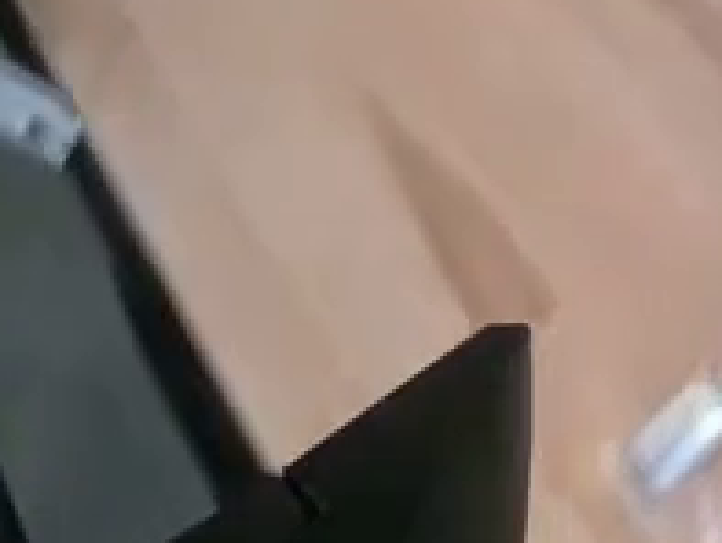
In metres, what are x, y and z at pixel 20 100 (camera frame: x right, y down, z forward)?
(-0.141, -0.075, 0.554)

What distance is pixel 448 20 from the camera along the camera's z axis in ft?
1.234

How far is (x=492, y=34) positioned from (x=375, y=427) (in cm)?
29.1

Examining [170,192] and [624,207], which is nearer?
[624,207]

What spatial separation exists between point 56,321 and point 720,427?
338 mm

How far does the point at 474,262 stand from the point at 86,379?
227mm

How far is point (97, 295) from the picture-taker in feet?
1.742

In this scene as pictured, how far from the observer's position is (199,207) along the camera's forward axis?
1.558 feet

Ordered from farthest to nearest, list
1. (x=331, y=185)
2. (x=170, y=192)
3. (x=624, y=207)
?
(x=170, y=192) > (x=331, y=185) > (x=624, y=207)

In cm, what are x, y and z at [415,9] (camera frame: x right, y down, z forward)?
(1.8, -8.5, 38.8)

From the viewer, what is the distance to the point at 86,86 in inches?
21.32

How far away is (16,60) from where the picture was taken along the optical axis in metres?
0.590

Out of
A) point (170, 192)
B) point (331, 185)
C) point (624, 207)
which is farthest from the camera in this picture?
point (170, 192)

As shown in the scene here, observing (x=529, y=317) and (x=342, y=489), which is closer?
(x=342, y=489)

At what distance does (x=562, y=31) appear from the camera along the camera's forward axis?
1.115 feet

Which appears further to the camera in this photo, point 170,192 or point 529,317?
point 170,192

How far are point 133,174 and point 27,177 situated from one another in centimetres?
8.6

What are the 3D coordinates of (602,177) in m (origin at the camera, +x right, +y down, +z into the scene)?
(0.067, -0.026, 0.328)

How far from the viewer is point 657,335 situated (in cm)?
31.2

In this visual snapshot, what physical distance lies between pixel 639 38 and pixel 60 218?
31.3 centimetres

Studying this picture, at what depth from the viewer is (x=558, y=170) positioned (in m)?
0.340

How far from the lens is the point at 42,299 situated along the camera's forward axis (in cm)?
56.5

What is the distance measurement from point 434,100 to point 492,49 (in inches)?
1.13
